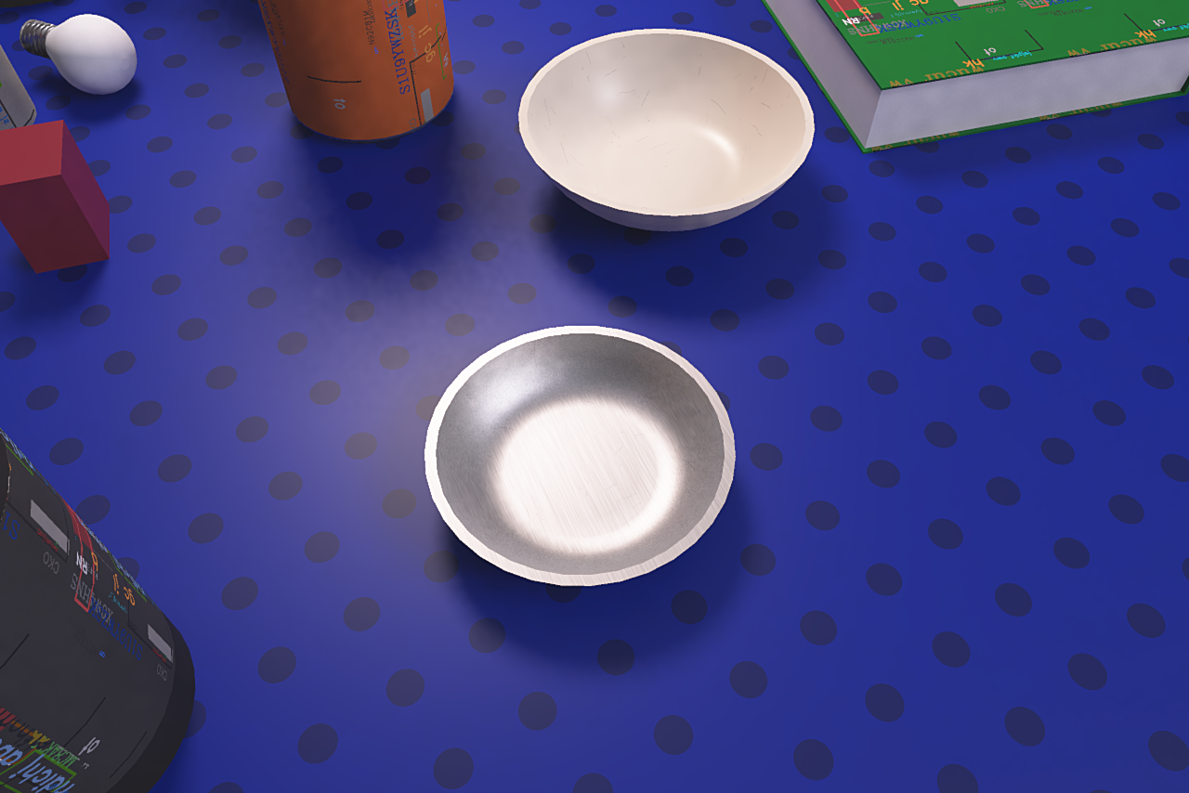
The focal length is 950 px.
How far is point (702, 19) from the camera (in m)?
0.423
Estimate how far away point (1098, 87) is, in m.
0.377
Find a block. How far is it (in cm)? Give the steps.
Position in the image: (51, 198)
Endpoints: (39, 123), (64, 268)
Span in pixels = sqrt((64 - 39)**2 + (268 - 123)**2) = 147 px
Physical span ~ 4.8 cm
Distance from the camera = focal length * physical span / span in pixels = 950 * 4.8 / 147 = 31.0 cm
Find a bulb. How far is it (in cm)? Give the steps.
Position in the image: (84, 51)
Endpoints: (60, 74), (103, 17)
Span in pixels = sqrt((103 - 60)**2 + (74 - 17)**2) = 71 px
Physical span ~ 2.7 cm
Distance from the camera = focal length * physical span / span in pixels = 950 * 2.7 / 71 = 36.1 cm
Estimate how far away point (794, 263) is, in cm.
33.4
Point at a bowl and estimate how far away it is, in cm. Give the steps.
Position in the image: (580, 455)
Endpoints: (424, 455), (735, 455)
Span in pixels = 735 - 424 = 311 px
Physical span ~ 8.6 cm
Distance from the camera = focal length * physical span / span in pixels = 950 * 8.6 / 311 = 26.3 cm
